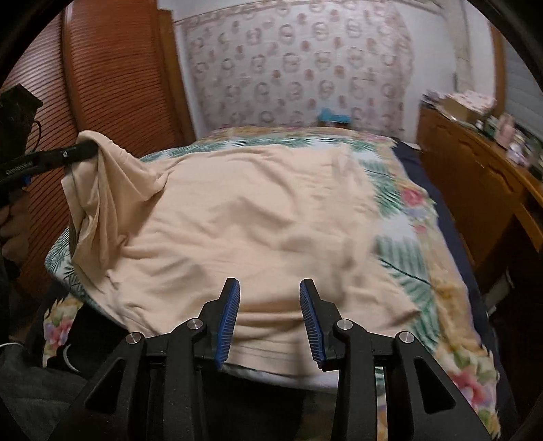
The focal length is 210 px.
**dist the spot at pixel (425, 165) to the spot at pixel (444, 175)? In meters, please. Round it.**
0.39 m

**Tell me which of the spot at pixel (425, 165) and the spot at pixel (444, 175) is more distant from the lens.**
The spot at pixel (425, 165)

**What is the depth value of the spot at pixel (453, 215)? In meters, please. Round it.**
1.13 m

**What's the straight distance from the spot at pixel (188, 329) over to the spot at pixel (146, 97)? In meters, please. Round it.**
1.45 m

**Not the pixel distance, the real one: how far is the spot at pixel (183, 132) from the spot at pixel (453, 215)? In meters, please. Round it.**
2.10 m

